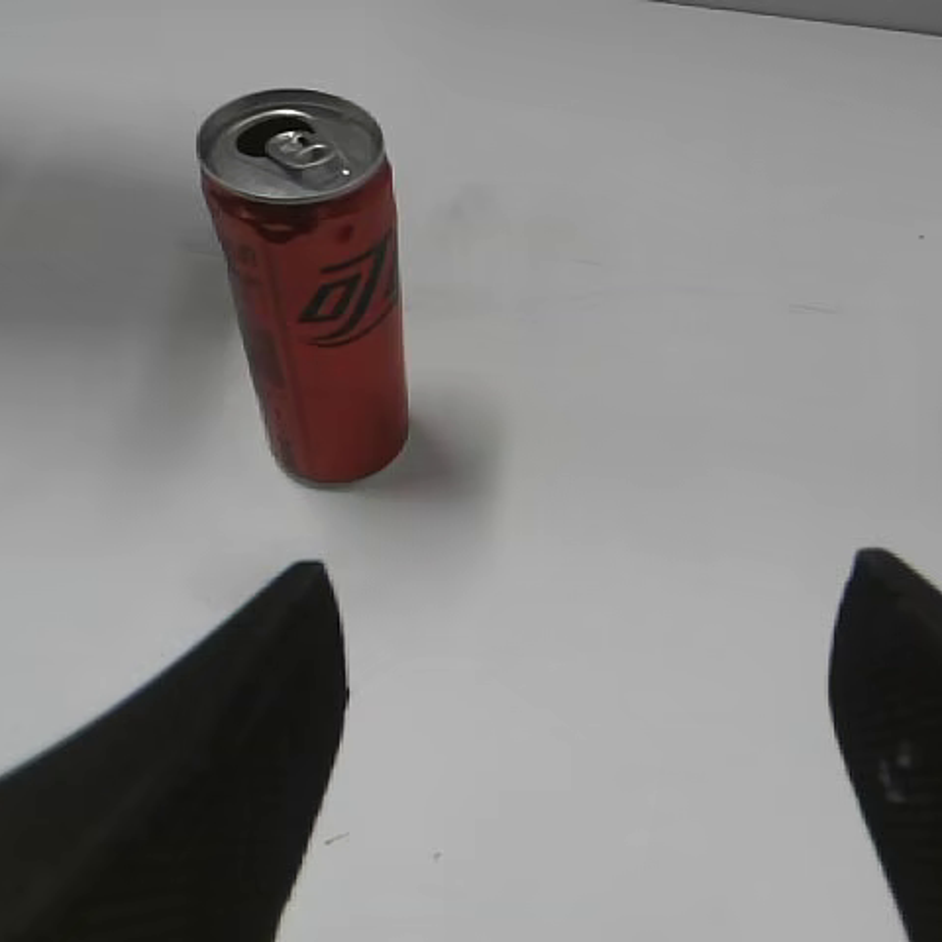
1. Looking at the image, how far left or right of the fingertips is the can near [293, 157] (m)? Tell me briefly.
Laterally, the can near [293, 157] lies away from the gripper tips by 0.08 meters left.
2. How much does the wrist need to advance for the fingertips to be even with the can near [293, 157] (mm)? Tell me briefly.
To be level with the can near [293, 157], the gripper must still advance 191 millimeters.
